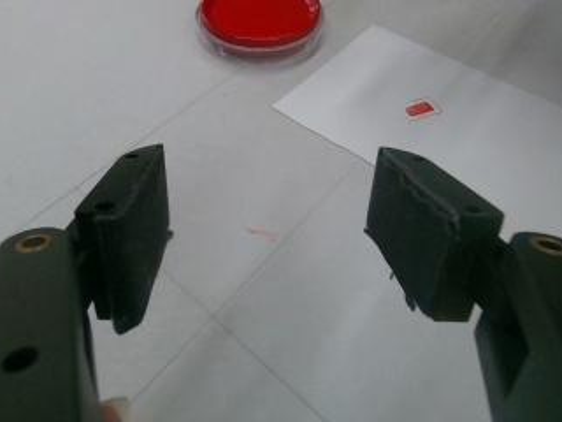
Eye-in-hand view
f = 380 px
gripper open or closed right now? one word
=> Open
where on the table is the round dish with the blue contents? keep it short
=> Its contents are red; it's at the top
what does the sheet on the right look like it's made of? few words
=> Paper
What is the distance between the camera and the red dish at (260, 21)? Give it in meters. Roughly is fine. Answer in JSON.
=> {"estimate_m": 0.23}
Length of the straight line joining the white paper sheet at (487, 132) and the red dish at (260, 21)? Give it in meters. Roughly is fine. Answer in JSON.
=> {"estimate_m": 0.14}
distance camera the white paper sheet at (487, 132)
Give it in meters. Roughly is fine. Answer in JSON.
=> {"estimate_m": 0.21}
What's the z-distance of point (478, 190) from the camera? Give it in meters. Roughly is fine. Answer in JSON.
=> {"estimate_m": 0.19}
